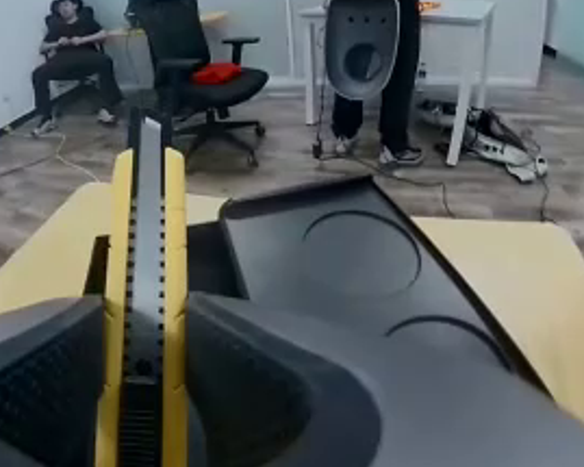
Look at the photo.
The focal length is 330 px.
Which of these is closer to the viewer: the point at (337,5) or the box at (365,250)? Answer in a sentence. The box at (365,250) is closer.
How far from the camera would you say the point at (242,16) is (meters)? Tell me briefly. Maybe 2.29 meters.
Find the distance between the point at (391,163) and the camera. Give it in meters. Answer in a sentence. I'd estimate 1.70 meters.
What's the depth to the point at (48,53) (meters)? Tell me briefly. Somewhere near 1.94 meters.
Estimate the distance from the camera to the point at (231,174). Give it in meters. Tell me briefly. 1.62 meters from the camera.
